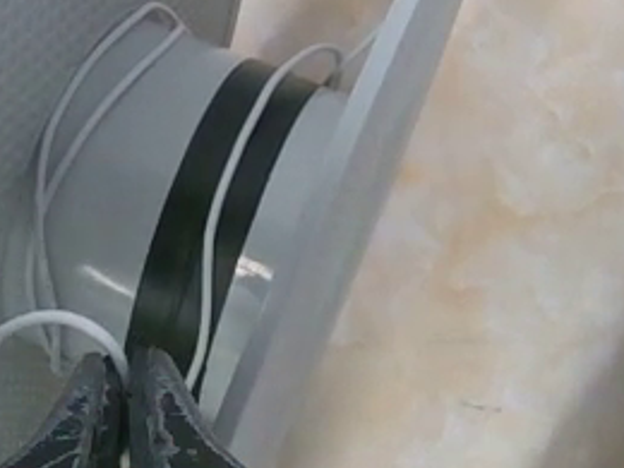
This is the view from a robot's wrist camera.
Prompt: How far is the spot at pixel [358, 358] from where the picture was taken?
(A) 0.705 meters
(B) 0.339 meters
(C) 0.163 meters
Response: (B)

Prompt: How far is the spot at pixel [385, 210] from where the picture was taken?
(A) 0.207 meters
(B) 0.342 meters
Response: (B)

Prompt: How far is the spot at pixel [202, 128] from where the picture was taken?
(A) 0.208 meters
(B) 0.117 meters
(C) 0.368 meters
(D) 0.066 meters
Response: (A)

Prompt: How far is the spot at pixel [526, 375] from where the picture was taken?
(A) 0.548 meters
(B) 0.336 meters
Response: (B)

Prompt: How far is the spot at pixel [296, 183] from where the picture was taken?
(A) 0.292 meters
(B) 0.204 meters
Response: (B)

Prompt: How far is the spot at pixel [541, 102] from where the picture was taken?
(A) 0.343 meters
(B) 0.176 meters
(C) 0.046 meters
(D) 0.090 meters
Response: (A)

